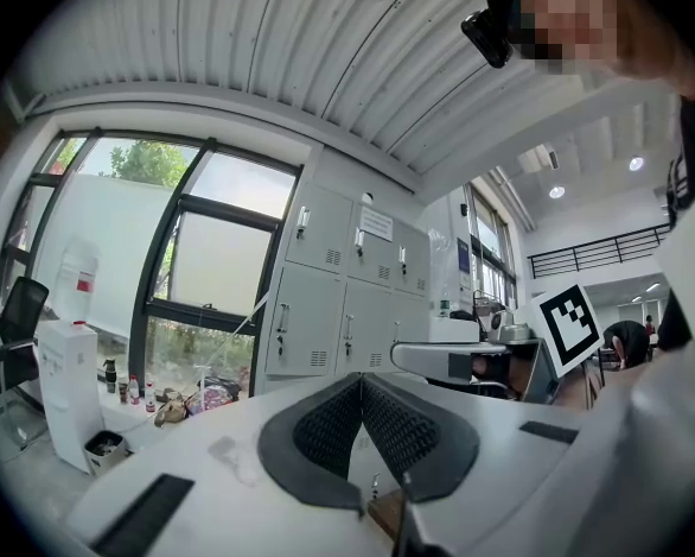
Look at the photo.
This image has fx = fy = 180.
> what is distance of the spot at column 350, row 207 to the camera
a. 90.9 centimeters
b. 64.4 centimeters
a
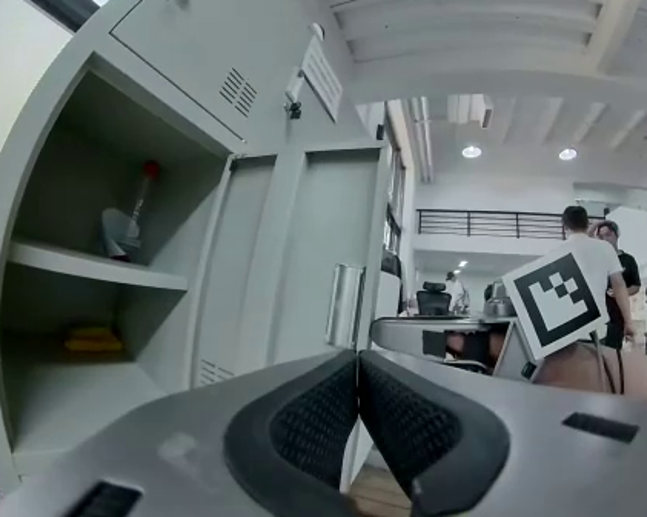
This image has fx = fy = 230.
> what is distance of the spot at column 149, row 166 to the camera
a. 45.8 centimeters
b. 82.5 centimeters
a
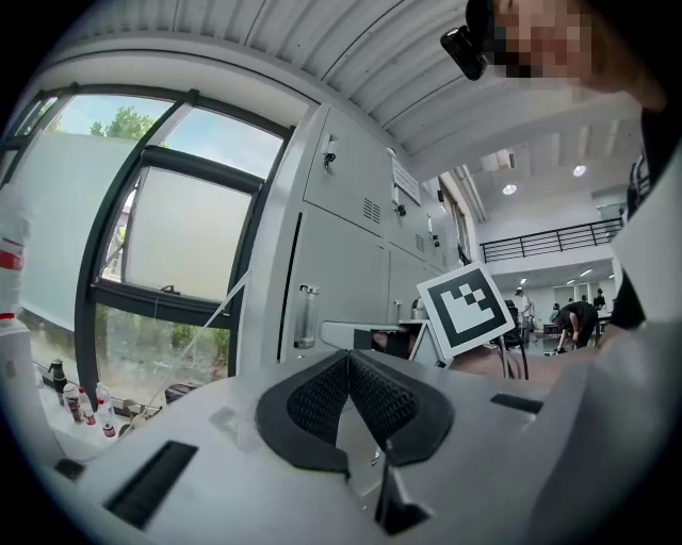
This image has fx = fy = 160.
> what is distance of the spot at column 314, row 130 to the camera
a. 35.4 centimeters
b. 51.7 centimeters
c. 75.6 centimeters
a
